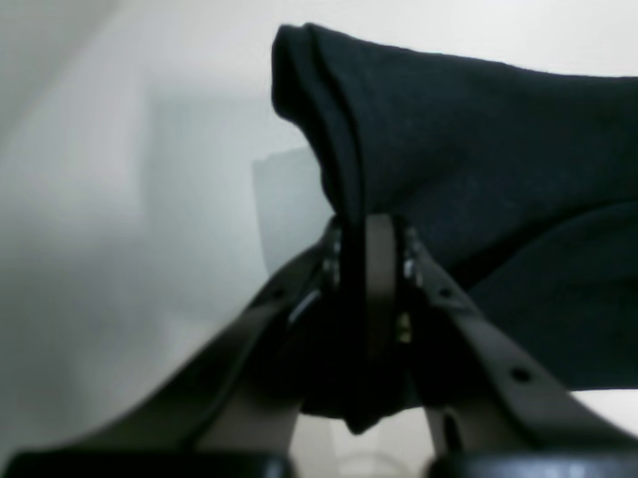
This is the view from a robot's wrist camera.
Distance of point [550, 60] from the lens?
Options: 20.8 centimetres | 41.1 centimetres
20.8 centimetres

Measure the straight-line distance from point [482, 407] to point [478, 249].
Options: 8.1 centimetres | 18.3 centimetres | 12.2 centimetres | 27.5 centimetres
12.2 centimetres

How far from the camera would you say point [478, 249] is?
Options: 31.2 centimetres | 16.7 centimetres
16.7 centimetres

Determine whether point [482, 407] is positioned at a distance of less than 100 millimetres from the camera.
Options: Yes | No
Yes

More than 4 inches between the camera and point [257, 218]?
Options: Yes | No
Yes

